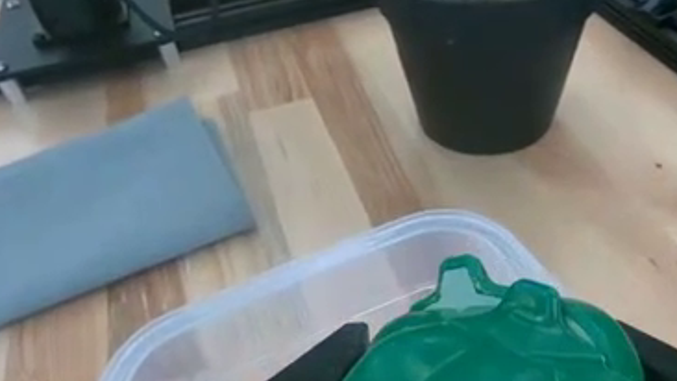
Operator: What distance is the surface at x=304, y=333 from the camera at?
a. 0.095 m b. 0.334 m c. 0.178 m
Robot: c.
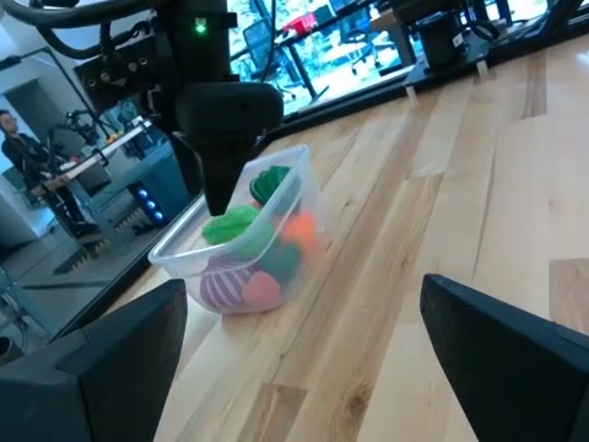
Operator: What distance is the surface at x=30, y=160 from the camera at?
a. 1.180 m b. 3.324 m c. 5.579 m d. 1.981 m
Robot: b.
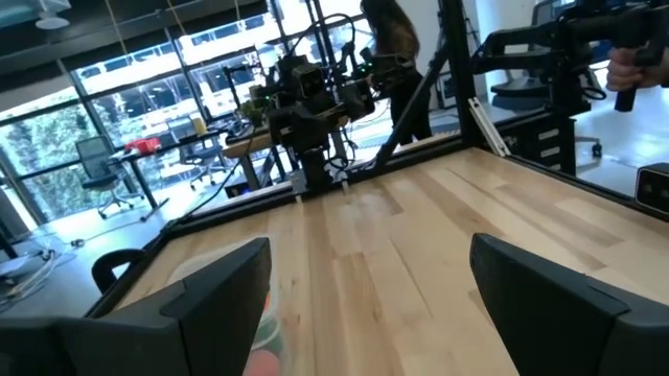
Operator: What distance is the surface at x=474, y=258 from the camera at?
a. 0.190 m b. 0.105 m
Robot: b.
